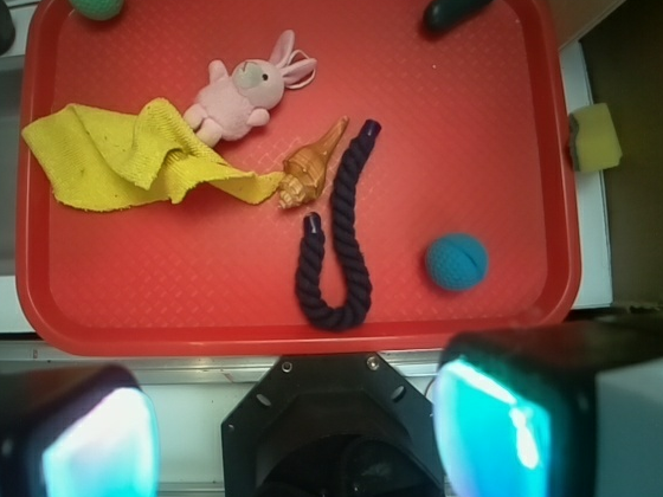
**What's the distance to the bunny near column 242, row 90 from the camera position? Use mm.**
roughly 274 millimeters

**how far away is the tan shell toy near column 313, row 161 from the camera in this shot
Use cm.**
roughly 28.2 centimeters

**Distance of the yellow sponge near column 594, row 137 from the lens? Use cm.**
roughly 29.2 centimeters

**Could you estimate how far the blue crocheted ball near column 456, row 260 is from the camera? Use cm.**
roughly 27.6 centimeters

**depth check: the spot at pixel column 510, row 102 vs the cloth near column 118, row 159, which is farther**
the spot at pixel column 510, row 102

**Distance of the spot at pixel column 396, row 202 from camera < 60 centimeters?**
yep

